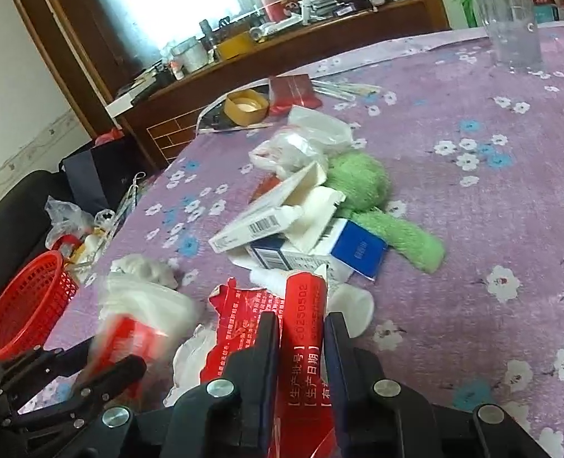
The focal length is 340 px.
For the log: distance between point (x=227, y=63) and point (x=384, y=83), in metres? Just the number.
0.584
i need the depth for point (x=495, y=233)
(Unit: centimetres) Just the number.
20.8
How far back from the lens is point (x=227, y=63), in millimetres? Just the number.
915
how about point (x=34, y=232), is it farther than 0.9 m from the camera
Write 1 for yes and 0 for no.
1
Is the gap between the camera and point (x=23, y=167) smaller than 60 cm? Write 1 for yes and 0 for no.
0
